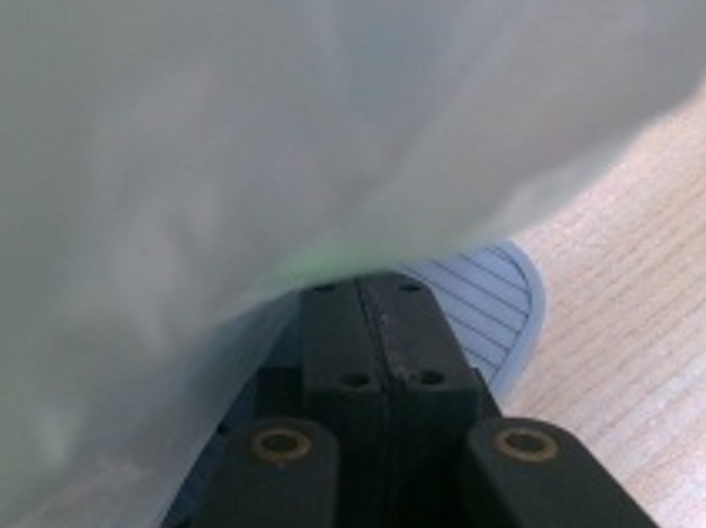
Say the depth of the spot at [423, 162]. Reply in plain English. The distance from the camera to the spot at [423, 162] is 0.123 meters.
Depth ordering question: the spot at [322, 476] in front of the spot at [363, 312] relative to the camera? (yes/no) yes
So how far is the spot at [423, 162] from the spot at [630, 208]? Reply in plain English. Taking depth into account, the spot at [423, 162] and the spot at [630, 208] are 0.038 meters apart.
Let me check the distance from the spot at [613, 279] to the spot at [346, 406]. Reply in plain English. Taking depth into account, the spot at [613, 279] and the spot at [346, 406] are 0.069 meters apart.
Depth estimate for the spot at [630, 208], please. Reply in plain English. The picture puts the spot at [630, 208] at a depth of 0.130 meters.
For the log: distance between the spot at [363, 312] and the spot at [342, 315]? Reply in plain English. The vector from the spot at [363, 312] to the spot at [342, 315] has a length of 0.003 meters.
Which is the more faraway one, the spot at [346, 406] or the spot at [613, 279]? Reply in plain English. Between the spot at [613, 279] and the spot at [346, 406], the one that lies farther from the camera is the spot at [613, 279].
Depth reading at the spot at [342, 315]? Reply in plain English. The distance between the lens and the spot at [342, 315] is 0.092 meters.
